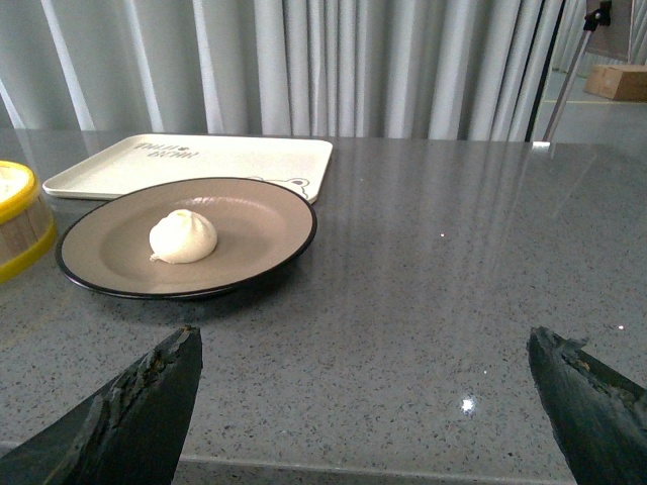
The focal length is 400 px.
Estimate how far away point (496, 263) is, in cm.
40.3
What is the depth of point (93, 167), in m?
0.627
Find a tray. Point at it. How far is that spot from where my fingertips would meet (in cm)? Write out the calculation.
Where the fingertips would meet: at (355, 337), depth ≈ 10.0 cm
Tray: at (140, 162), depth ≈ 65.5 cm
Forward = object depth - fingertip depth = 65.5 - 10.0 = 55.5 cm
Right of the fingertips ≈ -30.9 cm
Down from the fingertips ≈ -16.2 cm
Total distance = √(forward² + right² + down²) = √(55.5² + (-30.9)² + (-16.2)²) = 65.6 cm
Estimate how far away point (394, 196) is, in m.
0.548
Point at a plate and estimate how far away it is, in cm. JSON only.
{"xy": [266, 224], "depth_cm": 41.6}
